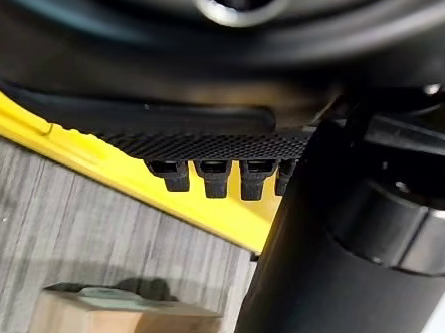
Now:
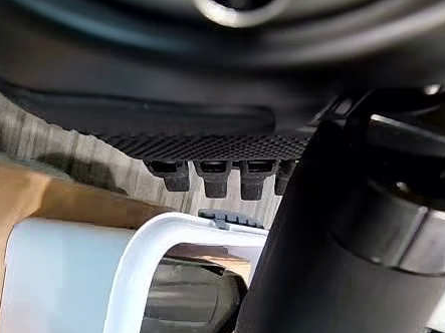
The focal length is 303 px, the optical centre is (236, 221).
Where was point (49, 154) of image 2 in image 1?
[125, 280]
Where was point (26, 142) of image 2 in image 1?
[110, 275]
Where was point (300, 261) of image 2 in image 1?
on the gripper
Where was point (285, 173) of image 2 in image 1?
on the gripper
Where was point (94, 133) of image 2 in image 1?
on the gripper
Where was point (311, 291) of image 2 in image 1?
on the gripper
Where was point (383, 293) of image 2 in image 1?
on the gripper
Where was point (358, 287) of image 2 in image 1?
on the gripper
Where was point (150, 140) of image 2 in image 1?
on the gripper
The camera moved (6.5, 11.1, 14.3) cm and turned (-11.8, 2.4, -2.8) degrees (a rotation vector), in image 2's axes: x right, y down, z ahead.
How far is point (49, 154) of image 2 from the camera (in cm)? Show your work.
Same point in image 1: (125, 280)
Lens distortion: small
Corrected for the turn = (125, 280) rotated by (11.8, -2.4, 2.8) degrees = (111, 212)
Parallax in x = 111 − 49 = 62 px
Pixels from centre = 111 − 236 = -125 px
Depth = (focal length × move right − pixels from centre × move ahead) ÷ parallax = (303 × 6.5 − (-125) × 14.3) ÷ 62 = (1969.5 − (-1787.5)) ÷ 62 = 3757 ÷ 62 = 60.6 cm
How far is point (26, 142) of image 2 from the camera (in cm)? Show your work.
Same point in image 1: (110, 275)
Lens distortion: small
Corrected for the turn = (110, 275) rotated by (11.8, -2.4, 2.8) degrees = (96, 206)
Parallax in x = 96 − 26 = 70 px
Pixels from centre = 96 − 236 = -140 px
Depth = (focal length × move right − pixels from centre × move ahead) ÷ parallax = (303 × 6.5 − (-140) × 14.3) ÷ 70 = (1969.5 − (-2002)) ÷ 70 = 3971.5 ÷ 70 = 56.7 cm
